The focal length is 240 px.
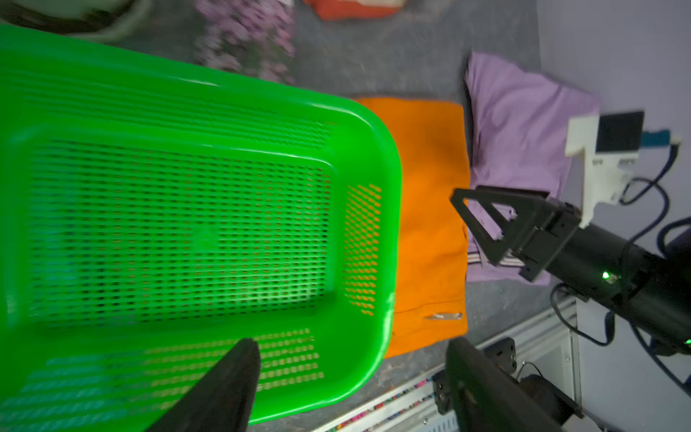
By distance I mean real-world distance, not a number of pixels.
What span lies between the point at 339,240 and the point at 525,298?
1.452 feet

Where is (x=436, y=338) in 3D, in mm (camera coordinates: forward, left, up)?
(413, -153, -201)

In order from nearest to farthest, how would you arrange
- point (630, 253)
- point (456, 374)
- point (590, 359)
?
point (456, 374) < point (630, 253) < point (590, 359)

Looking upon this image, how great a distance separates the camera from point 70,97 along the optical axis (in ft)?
0.60

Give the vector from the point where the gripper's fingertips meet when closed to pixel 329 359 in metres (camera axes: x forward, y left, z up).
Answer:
(0.163, 0.018, -0.096)

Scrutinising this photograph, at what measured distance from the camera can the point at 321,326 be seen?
0.977 feet

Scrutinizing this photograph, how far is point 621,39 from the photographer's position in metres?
0.40

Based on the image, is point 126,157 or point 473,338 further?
point 473,338

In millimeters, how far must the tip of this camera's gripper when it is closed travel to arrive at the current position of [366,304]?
178

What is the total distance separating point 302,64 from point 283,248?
0.23m

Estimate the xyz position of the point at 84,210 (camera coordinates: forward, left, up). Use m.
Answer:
(0.235, 0.255, 0.002)

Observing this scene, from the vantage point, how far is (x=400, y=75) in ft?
1.24

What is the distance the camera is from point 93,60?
0.473 ft

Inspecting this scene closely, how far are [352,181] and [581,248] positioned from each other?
0.22m

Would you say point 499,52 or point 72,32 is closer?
point 72,32

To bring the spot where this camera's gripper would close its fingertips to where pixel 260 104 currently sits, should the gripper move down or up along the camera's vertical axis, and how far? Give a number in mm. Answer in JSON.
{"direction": "up", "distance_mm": 131}

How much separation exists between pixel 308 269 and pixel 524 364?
521 mm

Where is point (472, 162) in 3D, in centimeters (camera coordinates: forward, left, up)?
(42.5, -22.1, 8.2)

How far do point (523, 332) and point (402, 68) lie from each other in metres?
0.54

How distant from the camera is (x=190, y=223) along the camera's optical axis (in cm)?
26.6

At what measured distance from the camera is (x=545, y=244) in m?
0.20

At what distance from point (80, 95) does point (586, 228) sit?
0.41 m

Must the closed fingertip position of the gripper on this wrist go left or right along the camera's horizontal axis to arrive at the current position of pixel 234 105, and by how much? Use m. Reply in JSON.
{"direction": "left", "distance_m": 0.090}

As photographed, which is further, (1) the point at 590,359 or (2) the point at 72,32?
(1) the point at 590,359

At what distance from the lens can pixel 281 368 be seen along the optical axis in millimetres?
241

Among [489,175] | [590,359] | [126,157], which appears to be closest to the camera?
[126,157]

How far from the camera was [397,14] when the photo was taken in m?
0.37
